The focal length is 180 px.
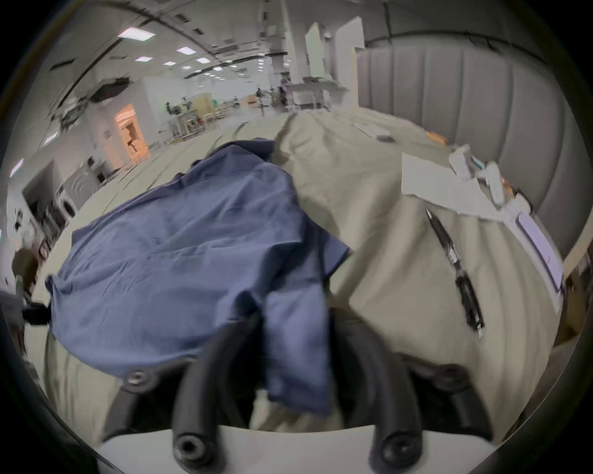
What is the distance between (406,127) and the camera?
1.378ft

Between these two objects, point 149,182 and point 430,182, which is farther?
point 149,182

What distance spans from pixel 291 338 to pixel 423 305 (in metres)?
0.097

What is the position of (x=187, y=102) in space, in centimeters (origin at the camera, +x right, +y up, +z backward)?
(-388.6, 476.3, -415.7)

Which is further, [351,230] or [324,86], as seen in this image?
[324,86]

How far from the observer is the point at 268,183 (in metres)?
0.179

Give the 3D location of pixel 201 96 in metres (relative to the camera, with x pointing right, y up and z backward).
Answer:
(-3.413, 5.037, -4.279)

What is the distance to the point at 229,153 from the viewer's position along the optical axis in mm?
222

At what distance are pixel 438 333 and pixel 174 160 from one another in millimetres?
653

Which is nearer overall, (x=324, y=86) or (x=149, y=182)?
(x=149, y=182)

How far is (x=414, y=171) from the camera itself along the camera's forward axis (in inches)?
8.74

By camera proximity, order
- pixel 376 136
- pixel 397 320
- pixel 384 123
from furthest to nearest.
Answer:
1. pixel 384 123
2. pixel 376 136
3. pixel 397 320

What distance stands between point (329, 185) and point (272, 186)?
0.245 ft

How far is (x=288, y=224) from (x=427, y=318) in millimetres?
128

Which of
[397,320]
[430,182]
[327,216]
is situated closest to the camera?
[397,320]

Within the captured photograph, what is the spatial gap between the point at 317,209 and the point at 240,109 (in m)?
7.295

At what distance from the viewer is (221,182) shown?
20.9cm

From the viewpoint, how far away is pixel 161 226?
0.576 ft

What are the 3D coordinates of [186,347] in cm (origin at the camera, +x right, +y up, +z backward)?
(-7.4, -7.4, -8.7)

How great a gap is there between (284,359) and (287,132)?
1.555 ft

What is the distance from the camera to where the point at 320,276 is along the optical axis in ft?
0.384

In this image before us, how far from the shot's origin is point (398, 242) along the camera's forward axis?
5.49 inches

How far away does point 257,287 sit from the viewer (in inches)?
4.08
